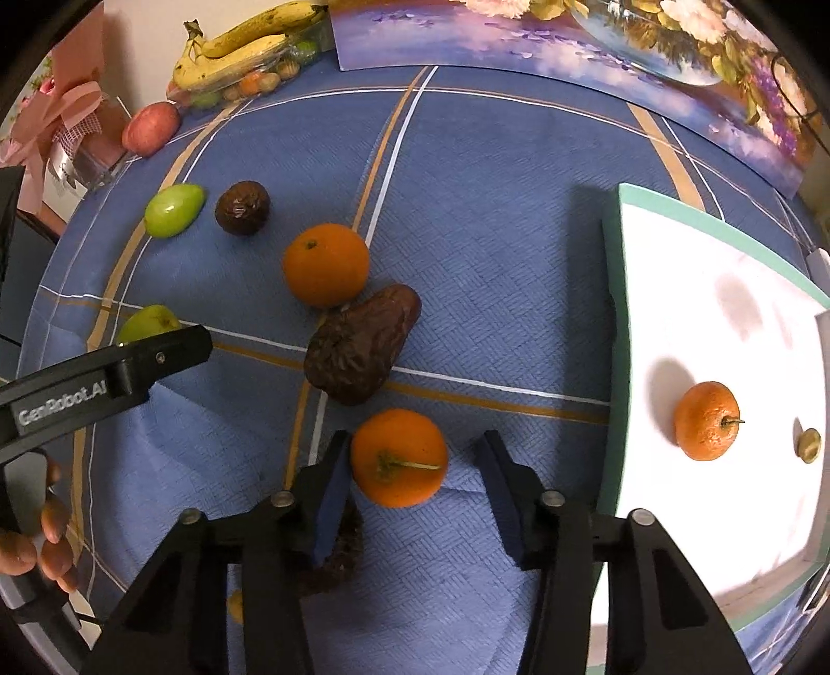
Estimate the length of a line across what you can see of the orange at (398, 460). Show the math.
Physical size ≈ 3.5 cm
Edges: (391, 408), (406, 506)
Size in the image = √((406 − 391)² + (506 − 408)²) = 99 px
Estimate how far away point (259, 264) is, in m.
0.16
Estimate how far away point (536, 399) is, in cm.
12.4
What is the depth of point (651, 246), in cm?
13.3
